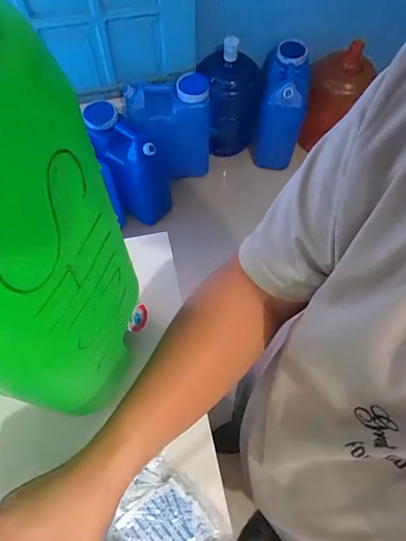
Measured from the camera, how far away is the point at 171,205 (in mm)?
1671

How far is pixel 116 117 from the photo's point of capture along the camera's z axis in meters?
1.314

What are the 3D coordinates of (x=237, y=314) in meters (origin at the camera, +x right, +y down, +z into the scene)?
(0.033, 0.043, 0.360)

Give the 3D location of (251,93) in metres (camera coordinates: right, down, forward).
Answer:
(0.197, -0.718, 1.562)

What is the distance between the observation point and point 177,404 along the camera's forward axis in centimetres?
32.7

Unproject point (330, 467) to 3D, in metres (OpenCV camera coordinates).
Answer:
(0.104, 0.161, 0.292)

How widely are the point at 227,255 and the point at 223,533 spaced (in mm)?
1590

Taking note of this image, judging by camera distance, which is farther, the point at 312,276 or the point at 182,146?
the point at 182,146

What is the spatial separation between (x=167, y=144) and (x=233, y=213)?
56.6 centimetres

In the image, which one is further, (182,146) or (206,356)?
(182,146)

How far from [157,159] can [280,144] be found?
60.9 centimetres

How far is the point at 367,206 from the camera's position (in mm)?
238

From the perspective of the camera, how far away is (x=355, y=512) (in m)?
0.273

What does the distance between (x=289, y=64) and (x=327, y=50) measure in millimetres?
214

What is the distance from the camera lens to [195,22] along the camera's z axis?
4.328 feet

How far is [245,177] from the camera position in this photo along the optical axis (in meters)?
1.806

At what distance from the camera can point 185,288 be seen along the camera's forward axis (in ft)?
5.882

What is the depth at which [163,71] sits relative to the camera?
1.395 meters

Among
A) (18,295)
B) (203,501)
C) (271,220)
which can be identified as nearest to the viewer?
(18,295)

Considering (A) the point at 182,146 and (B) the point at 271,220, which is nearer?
(B) the point at 271,220

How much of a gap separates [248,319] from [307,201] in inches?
5.07

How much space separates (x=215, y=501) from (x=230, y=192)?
1555mm

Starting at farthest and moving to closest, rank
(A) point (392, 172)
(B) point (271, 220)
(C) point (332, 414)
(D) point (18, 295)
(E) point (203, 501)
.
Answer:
1. (E) point (203, 501)
2. (B) point (271, 220)
3. (C) point (332, 414)
4. (A) point (392, 172)
5. (D) point (18, 295)
